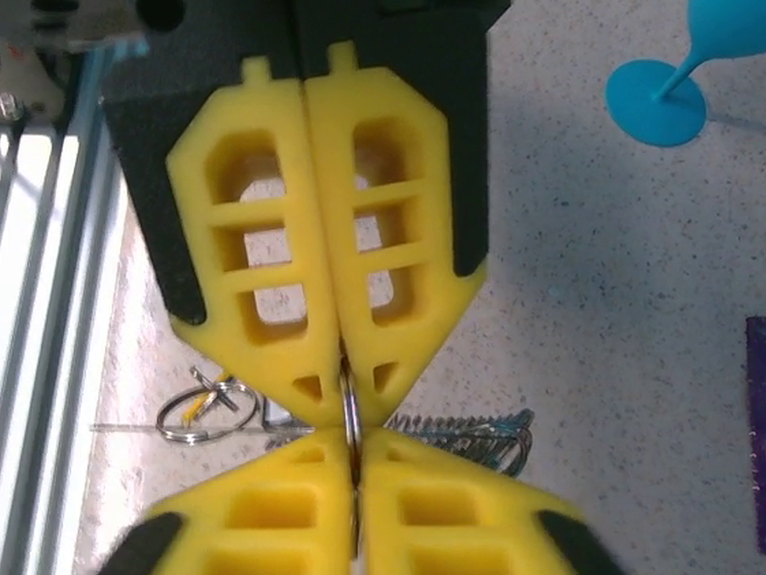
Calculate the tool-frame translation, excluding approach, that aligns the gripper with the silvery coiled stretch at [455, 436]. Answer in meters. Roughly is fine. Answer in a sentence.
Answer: The gripper should go 0.06 meters right and 0.15 meters down.
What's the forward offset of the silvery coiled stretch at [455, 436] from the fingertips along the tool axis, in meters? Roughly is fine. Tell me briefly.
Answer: Roughly 0.16 meters.
